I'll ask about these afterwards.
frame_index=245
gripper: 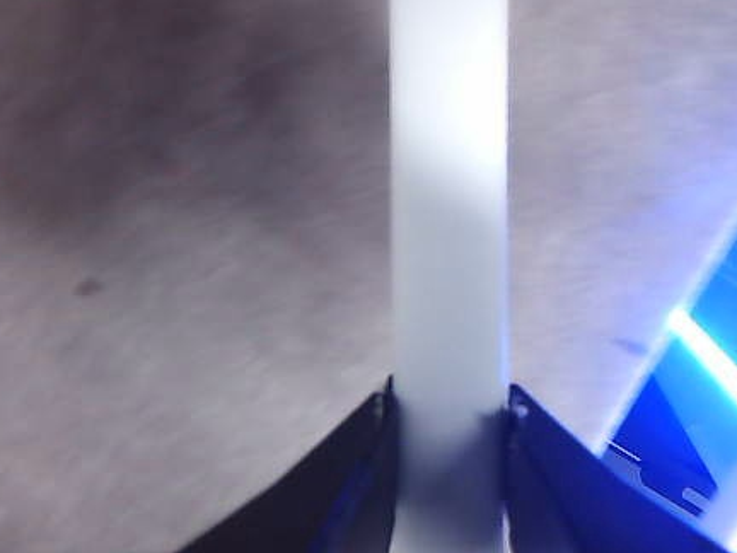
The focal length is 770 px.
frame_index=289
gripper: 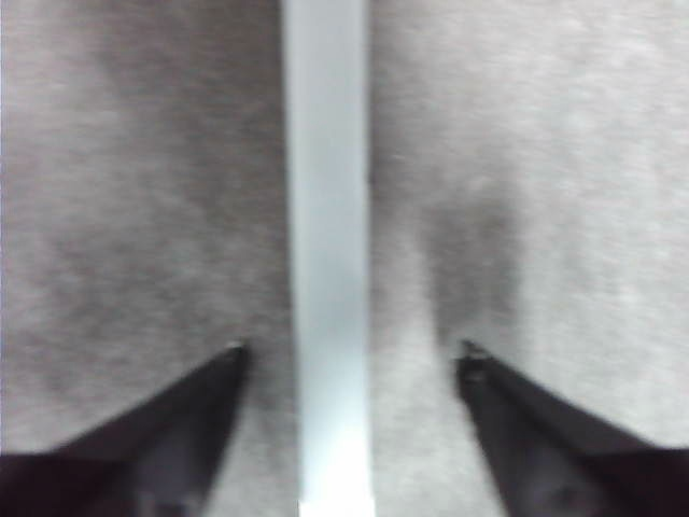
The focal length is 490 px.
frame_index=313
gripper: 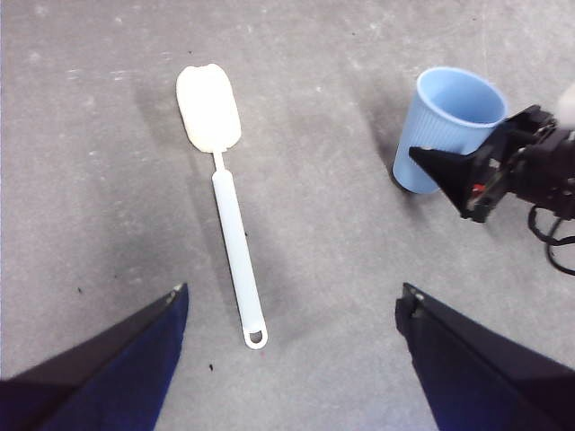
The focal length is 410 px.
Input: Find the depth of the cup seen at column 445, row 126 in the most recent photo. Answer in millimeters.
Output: 361 millimetres or so.
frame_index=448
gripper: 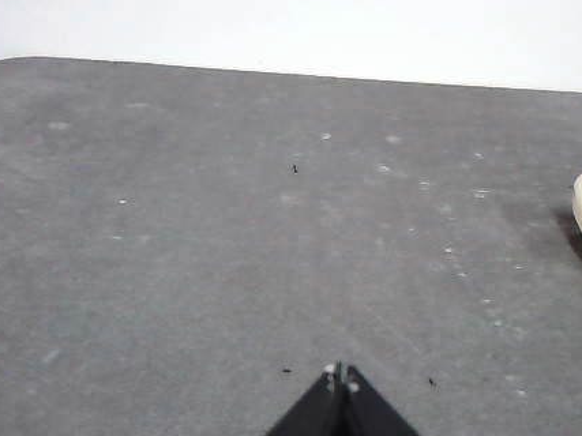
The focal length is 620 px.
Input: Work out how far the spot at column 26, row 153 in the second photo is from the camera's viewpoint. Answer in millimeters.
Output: It's roughly 128 millimetres from the lens.
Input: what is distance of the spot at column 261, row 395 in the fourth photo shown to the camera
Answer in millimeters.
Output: Approximately 289 millimetres.
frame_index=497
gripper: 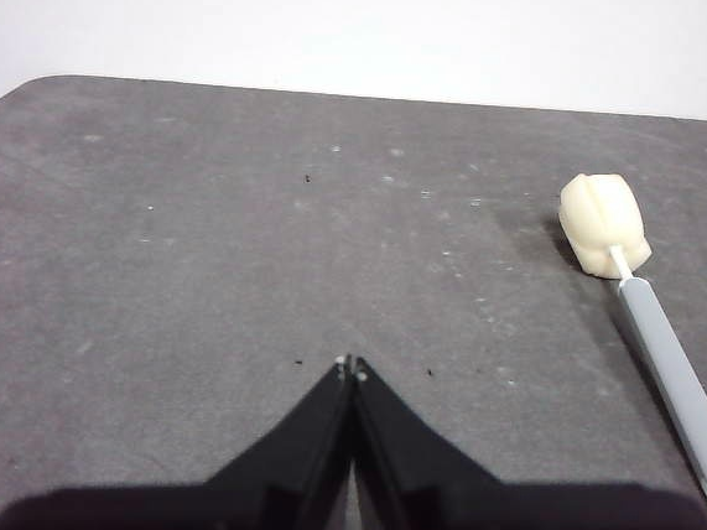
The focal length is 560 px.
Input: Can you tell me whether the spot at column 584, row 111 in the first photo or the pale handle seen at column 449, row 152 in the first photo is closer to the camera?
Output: That would be the pale handle seen at column 449, row 152 in the first photo.
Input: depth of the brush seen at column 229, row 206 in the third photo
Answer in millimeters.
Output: Close to 376 millimetres.
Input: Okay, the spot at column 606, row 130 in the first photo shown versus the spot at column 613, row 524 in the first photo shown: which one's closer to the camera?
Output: The spot at column 613, row 524 in the first photo shown is closest.
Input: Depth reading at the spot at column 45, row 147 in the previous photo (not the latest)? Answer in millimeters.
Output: Looks like 533 millimetres.
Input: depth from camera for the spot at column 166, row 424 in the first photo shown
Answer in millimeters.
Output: Somewhere near 240 millimetres.
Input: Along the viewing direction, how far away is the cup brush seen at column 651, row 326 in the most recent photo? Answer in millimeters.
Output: I'd estimate 331 millimetres.
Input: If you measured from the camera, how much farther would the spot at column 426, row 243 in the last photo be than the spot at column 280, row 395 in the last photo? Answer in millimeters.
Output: My estimate is 147 millimetres.
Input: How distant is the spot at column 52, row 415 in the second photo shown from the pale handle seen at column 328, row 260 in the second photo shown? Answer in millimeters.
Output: Somewhere around 83 millimetres.
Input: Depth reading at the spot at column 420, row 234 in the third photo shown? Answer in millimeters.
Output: 439 millimetres from the camera.
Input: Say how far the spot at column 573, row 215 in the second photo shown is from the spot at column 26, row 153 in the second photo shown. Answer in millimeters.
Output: About 159 millimetres.
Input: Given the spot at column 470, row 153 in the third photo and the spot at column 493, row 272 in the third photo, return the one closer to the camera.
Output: The spot at column 470, row 153 in the third photo is nearer.
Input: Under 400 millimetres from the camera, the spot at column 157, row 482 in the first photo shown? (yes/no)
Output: Yes
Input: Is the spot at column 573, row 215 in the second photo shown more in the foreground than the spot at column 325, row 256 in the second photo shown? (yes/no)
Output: No
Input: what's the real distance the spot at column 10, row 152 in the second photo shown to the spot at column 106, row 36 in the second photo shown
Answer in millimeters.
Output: About 40 millimetres.
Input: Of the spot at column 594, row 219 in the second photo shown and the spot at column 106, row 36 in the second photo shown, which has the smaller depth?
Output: Going with the spot at column 106, row 36 in the second photo shown.
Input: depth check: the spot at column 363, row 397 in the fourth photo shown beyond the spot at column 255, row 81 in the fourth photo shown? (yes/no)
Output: No
